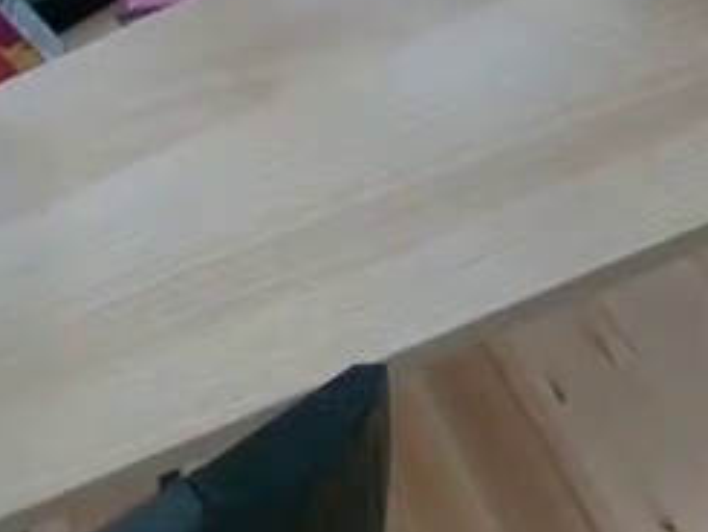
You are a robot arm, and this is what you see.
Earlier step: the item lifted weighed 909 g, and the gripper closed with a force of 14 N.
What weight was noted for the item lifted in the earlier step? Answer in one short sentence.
The item weighed 909 g.

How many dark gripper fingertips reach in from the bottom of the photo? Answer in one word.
One

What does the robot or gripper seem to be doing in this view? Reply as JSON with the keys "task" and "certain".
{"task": "moving near the edge of a flat wooden surface", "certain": false}

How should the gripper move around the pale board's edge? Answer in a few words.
Slowly, without bumping the edge.

Say the depth of the spot at pixel x=33, y=96. (in cm) Digits only.
39.6

